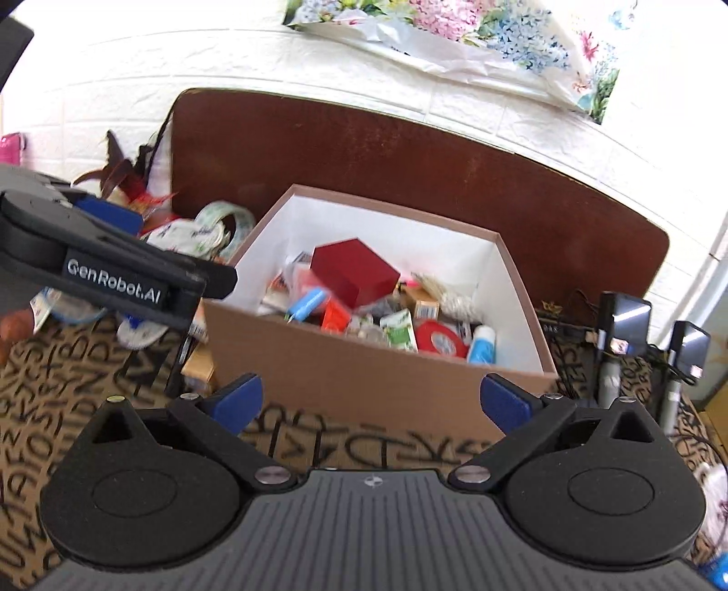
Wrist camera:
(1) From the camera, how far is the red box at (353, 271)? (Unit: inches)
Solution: ~14.8 inches
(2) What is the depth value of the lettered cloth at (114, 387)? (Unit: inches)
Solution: ~10.4 inches
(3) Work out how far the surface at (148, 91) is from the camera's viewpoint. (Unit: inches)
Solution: ~15.2 inches
